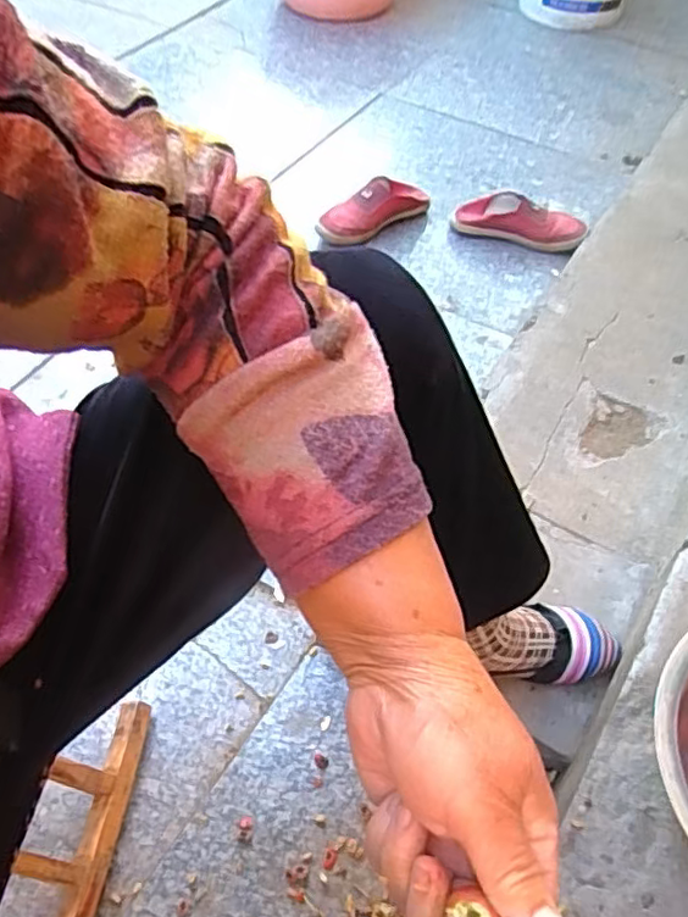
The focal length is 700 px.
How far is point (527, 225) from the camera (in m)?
1.250
